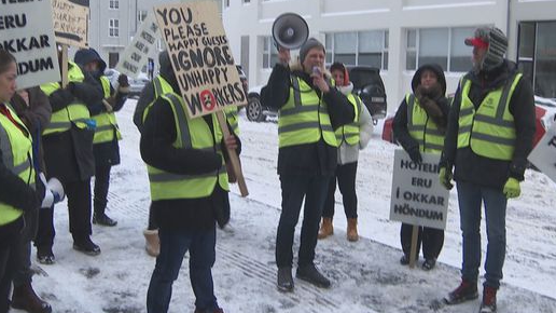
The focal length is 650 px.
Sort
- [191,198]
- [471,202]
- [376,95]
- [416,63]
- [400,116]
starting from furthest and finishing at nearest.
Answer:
[416,63] > [376,95] > [400,116] > [471,202] > [191,198]

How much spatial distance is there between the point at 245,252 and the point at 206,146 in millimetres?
2398

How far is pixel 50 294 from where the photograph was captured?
17.1 feet

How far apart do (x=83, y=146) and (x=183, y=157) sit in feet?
8.03

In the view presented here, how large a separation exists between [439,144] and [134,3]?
221 feet

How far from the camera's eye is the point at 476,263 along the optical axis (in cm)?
511

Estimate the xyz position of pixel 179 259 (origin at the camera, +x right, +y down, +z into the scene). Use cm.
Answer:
(-64, 67, 423)

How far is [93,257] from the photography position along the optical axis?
20.3 ft

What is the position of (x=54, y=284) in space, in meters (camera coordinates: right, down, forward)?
(-1.84, 1.05, 5.43)

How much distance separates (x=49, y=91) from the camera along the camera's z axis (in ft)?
19.0

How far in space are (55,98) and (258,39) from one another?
27.8 m

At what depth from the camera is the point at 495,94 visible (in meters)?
4.79

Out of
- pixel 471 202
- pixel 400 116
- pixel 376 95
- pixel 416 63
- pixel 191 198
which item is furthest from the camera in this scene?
pixel 416 63

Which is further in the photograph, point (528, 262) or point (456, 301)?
point (528, 262)

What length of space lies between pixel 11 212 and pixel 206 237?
1.25 m

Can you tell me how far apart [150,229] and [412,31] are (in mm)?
20420

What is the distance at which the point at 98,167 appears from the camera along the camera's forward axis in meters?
7.08

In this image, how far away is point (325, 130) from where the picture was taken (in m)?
5.36

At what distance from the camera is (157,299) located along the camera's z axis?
4231 mm

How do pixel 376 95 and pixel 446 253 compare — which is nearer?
pixel 446 253

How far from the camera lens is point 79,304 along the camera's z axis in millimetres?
4985

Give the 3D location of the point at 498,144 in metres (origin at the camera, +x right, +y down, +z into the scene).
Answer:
(1.64, -0.09, 4.73)

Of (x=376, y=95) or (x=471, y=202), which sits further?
(x=376, y=95)
